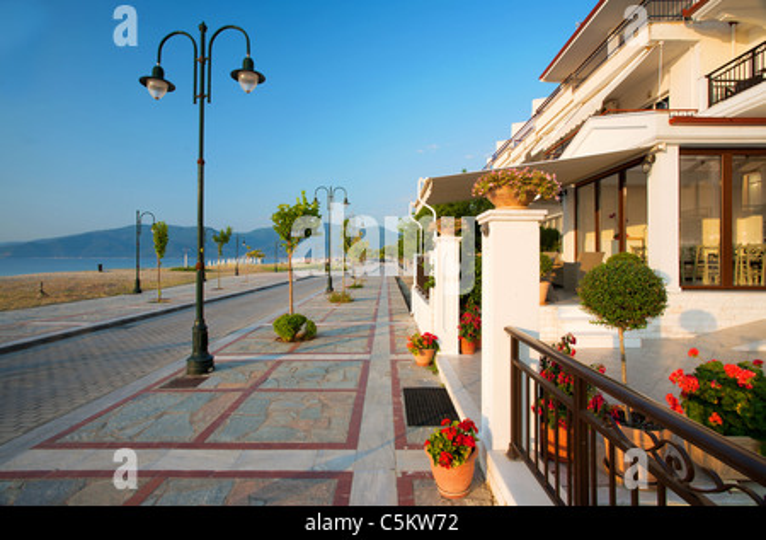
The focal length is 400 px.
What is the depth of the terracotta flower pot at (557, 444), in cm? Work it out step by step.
Edge pixels: (560, 426), (560, 461)
Physical span ≈ 30.4 cm
Apparent span = 461 − 426 = 35 px
Distance = focal length × physical span / apparent span = 400 × 30.4 / 35 = 347.4 cm
